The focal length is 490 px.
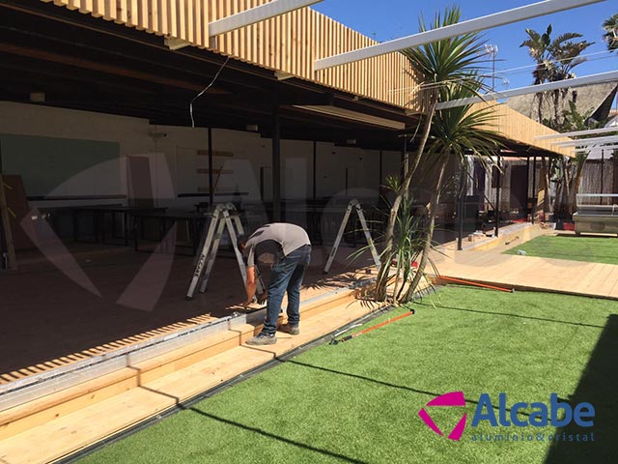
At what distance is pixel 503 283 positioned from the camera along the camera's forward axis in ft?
24.5

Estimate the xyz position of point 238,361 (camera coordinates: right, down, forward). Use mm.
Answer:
(-631, 1162, 4438)

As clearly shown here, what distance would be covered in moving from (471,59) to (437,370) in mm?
4193

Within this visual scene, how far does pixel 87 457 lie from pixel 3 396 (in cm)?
73

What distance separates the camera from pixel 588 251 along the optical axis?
456 inches

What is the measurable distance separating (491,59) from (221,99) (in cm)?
354

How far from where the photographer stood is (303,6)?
333 cm

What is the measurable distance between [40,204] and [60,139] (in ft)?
4.34

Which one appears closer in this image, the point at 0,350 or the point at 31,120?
the point at 0,350

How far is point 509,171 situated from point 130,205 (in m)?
19.2

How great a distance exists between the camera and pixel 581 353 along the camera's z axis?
4684 millimetres

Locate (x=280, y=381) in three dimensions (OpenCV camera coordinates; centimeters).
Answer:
(-23, 122, 402)

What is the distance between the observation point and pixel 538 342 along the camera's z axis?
197 inches

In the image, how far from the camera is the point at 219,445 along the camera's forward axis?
305 centimetres

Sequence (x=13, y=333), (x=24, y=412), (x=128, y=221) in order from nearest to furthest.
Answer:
(x=24, y=412) → (x=13, y=333) → (x=128, y=221)

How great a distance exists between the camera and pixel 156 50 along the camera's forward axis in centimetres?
414

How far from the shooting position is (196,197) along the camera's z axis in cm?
1252

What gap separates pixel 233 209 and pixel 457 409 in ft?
11.1

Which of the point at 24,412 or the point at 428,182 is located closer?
the point at 24,412

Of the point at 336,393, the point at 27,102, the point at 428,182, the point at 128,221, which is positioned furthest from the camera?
the point at 428,182

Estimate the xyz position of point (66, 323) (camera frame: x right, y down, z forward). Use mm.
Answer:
(-2466, 927, 5000)

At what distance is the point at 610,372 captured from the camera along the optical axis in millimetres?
4219

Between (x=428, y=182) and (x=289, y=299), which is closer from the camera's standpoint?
(x=289, y=299)
